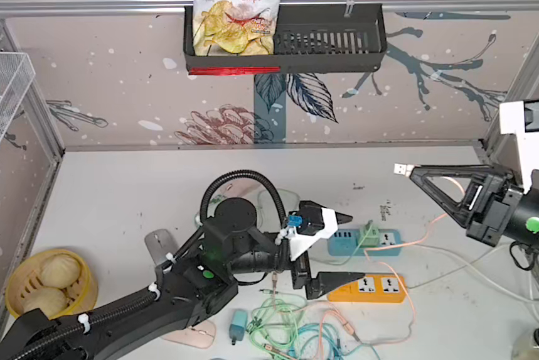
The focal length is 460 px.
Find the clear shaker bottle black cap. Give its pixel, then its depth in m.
(534, 351), 0.812 m
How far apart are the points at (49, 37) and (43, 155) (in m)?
0.35
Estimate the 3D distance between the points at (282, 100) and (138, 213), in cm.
46.0
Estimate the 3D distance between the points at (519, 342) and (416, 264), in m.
0.23
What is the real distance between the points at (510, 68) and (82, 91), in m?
1.05
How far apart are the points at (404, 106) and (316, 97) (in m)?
0.24
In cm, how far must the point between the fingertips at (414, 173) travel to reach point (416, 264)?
55.9
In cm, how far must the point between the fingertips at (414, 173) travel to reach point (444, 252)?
56.5
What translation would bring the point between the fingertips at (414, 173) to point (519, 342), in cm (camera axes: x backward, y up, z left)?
-36.8, -31.6, -33.4
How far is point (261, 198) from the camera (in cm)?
111.3
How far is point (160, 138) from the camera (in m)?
1.26
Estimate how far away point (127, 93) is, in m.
1.16
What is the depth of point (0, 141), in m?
0.82
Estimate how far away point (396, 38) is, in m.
1.04
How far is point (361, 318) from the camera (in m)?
0.93
